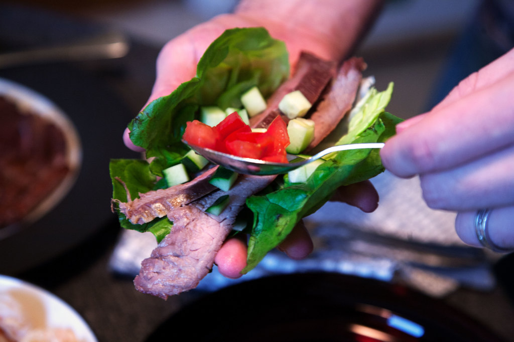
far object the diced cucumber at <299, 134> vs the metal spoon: The diced cucumber
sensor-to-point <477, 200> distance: 23 cm
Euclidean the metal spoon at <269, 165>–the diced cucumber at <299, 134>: 5 cm
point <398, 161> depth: 23 cm
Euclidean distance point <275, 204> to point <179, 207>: 5 cm
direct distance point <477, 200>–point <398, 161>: 4 cm
